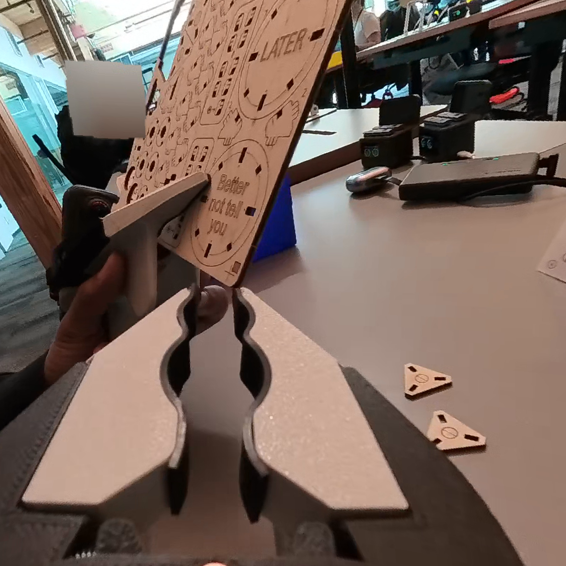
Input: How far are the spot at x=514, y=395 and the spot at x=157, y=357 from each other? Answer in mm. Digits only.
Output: 222
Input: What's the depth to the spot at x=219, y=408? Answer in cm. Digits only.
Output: 27.2
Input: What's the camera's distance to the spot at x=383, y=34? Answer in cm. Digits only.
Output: 369.3
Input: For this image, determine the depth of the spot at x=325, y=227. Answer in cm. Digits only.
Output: 53.0
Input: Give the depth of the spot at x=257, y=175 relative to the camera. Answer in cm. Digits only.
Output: 15.2
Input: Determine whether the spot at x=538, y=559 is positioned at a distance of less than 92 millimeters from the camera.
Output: nope
